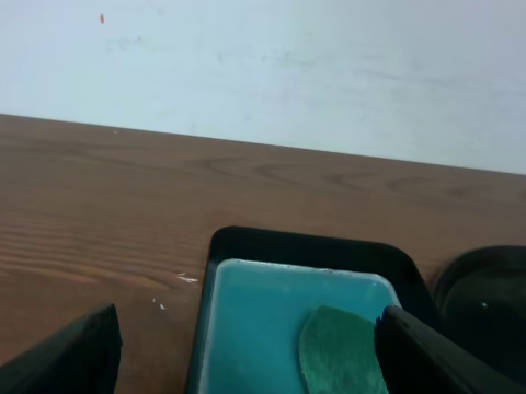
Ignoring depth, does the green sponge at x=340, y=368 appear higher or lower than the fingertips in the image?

lower

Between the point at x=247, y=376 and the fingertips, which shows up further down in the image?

the point at x=247, y=376

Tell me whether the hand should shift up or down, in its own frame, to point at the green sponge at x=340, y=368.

down

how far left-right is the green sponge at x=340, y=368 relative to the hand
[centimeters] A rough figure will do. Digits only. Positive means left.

-6

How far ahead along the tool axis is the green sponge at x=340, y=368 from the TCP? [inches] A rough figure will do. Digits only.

4

